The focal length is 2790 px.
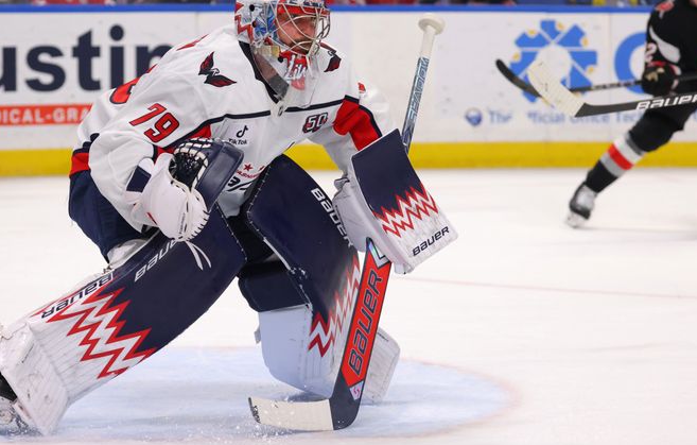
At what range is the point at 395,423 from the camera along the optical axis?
513 cm

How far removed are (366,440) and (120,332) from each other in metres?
0.47

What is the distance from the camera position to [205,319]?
727cm

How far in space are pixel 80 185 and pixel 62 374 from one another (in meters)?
0.63

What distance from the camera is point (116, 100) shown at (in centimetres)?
542

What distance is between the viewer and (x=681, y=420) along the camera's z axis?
5130 mm

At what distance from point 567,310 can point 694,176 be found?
6532 mm

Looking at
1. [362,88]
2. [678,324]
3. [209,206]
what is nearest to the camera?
[209,206]

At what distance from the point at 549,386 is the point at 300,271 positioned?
2.37ft

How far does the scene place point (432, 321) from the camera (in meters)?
7.19

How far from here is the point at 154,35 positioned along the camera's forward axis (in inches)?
543

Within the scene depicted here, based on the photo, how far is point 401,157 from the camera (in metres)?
5.34

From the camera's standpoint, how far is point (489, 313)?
7.40 metres

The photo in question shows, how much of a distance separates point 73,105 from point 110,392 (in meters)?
8.20

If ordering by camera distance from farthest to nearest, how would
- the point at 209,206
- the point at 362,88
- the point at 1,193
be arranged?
the point at 1,193 → the point at 362,88 → the point at 209,206

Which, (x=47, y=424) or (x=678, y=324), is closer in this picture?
(x=47, y=424)

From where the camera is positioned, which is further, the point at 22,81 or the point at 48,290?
the point at 22,81

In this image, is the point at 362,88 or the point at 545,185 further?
the point at 545,185

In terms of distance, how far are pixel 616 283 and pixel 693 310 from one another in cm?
97

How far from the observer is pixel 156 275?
4.90m

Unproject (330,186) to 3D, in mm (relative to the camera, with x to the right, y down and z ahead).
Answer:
(-83, -167, 12874)

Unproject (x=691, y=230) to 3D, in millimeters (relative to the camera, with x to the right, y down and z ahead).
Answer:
(1309, 32, 10654)

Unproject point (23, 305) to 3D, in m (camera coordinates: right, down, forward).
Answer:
(-0.90, 0.23, 7.68)
